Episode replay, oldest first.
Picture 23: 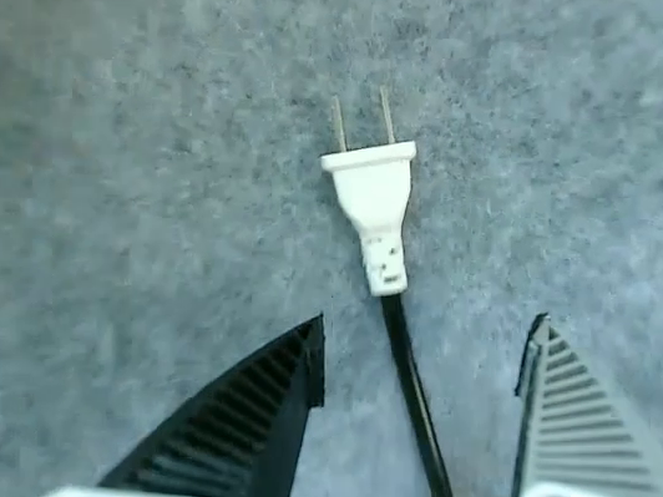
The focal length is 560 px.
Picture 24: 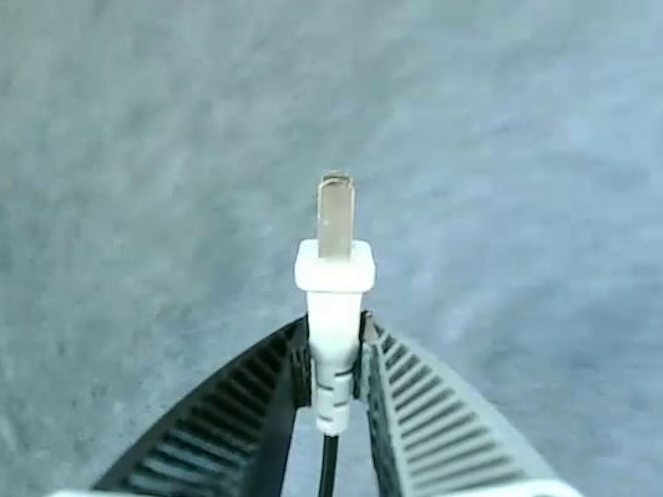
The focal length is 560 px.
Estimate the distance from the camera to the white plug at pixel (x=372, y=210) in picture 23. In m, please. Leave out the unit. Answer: 0.138
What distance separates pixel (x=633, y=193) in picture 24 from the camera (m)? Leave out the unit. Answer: 0.153
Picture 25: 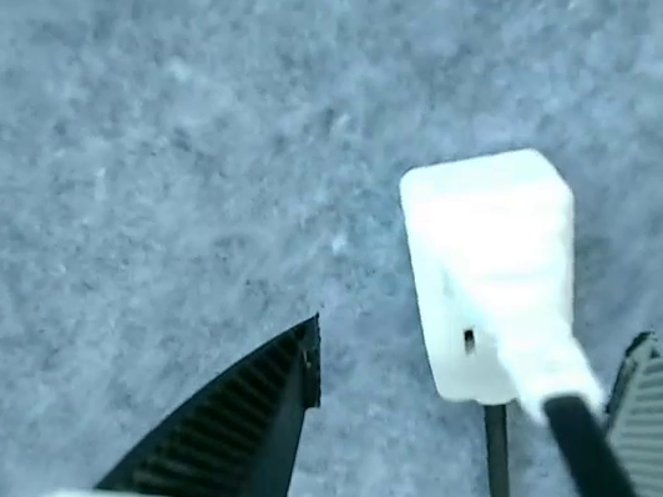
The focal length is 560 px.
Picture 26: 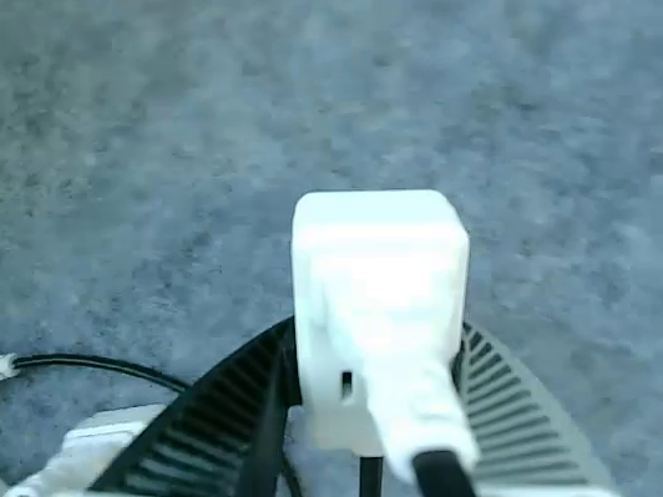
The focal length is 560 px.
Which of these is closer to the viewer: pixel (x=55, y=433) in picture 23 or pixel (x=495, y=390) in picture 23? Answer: pixel (x=495, y=390) in picture 23
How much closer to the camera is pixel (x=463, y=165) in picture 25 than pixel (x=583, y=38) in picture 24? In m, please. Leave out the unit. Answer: 0.039
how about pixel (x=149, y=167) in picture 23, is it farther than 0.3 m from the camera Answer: No.
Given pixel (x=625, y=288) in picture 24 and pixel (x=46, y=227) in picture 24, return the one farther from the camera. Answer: pixel (x=46, y=227) in picture 24
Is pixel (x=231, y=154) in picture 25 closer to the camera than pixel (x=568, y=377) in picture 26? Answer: Yes.
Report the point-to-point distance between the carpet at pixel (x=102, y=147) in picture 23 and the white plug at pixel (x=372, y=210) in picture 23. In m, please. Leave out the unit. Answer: 0.086
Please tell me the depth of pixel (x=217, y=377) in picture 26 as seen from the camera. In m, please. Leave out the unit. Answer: 0.105
